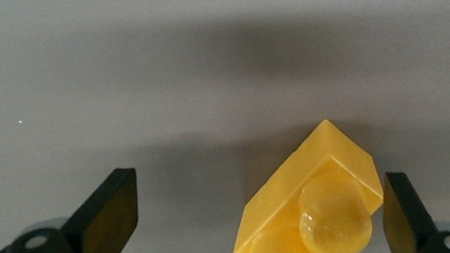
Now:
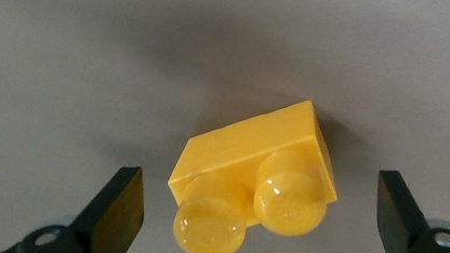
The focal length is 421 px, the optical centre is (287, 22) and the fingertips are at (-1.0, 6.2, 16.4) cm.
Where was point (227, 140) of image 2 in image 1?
[269, 193]
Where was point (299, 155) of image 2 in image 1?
[325, 177]
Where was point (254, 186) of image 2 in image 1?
[302, 225]
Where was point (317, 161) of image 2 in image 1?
[345, 175]
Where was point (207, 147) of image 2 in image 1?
[256, 209]
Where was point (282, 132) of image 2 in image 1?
[307, 163]
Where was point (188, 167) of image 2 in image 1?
[245, 235]
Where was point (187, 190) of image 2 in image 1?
out of view
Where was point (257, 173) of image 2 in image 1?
[299, 212]
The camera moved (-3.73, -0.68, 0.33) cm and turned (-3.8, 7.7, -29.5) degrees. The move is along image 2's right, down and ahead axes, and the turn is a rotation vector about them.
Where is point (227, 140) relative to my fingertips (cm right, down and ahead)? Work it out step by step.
Match in image 1: (269, 193)
Lens distortion: small
Corrected for the turn = (269, 193) rotated by (3.8, -7.7, 29.5) degrees = (139, 121)
Shift in x = 139 − 227 = -88 px
Pixels from centre = 139 − 287 = -148 px
Depth = (focal length × move right − pixels from centre × move ahead) ÷ shift = (421 × (-3.73) − (-148) × 0.33) ÷ (-88) = (-1570.33 − (-48.84)) ÷ (-88) = -1521.49 ÷ (-88) = 17.3 cm
Right of the camera = (x − centre x) × depth ÷ focal length = (227 − 287) × 17.3 ÷ 421 = -2.5 cm
Down from the camera = (y − centre y) × depth ÷ focal length = (140 − 22) × 17.3 ÷ 421 = 4.8 cm
From the fingertips = (right, down, depth) − fingertips = (-2.5, 4.8, 17.3) − (-1.0, 6.2, 16.4) = (-1.5, -1.4, 0.9) cm
Between the fingers? maybe
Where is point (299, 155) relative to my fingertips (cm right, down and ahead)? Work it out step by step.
Match in image 1: (325, 177)
Lens distortion: small
Corrected for the turn = (325, 177) rotated by (3.8, -7.7, 29.5) degrees = (197, 133)
Shift in x = 197 − 299 = -102 px
Pixels from centre = 197 − 287 = -90 px
Depth = (focal length × move right − pixels from centre × move ahead) ÷ shift = (421 × (-3.73) − (-90) × 0.33) ÷ (-102) = (-1570.33 − (-29.7)) ÷ (-102) = -1540.63 ÷ (-102) = 15.1 cm
Right of the camera = (x − centre x) × depth ÷ focal length = (299 − 287) × 15.1 ÷ 421 = 0.4 cm
Down from the camera = (y − centre y) × depth ÷ focal length = (155 − 22) × 15.1 ÷ 421 = 4.8 cm
From the fingertips = (right, down, depth) − fingertips = (0.4, 4.8, 15.1) − (-1.0, 6.2, 16.4) = (1.4, -1.4, -1.3) cm
Between the fingers? maybe
